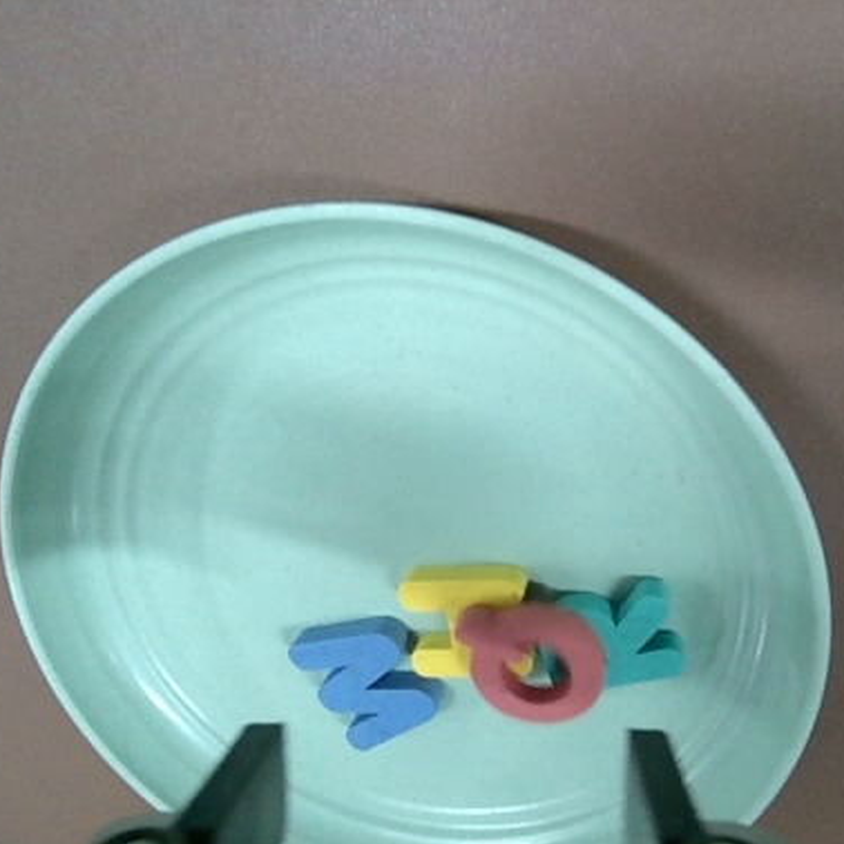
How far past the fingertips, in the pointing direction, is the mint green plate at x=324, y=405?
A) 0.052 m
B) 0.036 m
A)
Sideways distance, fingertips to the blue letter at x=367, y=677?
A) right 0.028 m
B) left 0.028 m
B)
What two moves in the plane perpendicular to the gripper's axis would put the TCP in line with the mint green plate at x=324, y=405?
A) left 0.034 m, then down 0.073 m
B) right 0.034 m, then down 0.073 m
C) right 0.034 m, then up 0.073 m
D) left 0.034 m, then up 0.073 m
D)
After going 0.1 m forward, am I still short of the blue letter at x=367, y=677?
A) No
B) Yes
A)
